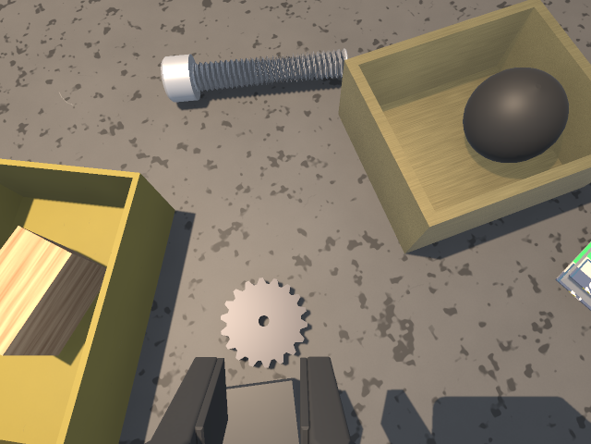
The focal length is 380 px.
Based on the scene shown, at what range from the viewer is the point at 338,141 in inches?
10.73

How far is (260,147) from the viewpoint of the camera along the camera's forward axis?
0.273m

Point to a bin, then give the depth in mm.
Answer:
[120, 311], 202 mm

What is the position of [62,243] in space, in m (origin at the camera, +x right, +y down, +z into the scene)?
(-0.153, 0.014, 0.252)

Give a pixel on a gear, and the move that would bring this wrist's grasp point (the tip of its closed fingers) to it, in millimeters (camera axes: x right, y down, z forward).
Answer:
(250, 326), offset (-17, 14, 115)

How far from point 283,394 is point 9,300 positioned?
0.485ft

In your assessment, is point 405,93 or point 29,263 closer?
point 29,263

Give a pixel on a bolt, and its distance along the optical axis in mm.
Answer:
[230, 74], 270 mm

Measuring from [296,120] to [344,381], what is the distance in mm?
177

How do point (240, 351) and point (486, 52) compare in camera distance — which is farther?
point (486, 52)

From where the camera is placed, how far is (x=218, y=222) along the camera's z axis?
25.6 centimetres

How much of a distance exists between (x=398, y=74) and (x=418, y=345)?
17.0 cm

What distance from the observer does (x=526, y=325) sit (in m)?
0.228

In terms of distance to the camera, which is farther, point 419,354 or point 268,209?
point 268,209

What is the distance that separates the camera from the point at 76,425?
6.83 inches

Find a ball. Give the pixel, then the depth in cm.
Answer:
[515, 115], 21.3 cm

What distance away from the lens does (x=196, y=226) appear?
0.840ft

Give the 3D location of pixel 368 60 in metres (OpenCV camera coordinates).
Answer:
(0.043, -0.095, 0.228)

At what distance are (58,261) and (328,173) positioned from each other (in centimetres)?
16.9

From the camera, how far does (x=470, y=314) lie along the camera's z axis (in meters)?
0.231

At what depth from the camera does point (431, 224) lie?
193mm

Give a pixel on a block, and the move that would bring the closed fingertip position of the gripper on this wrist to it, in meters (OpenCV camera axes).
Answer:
(262, 413), offset (-0.007, 0.049, 0.083)
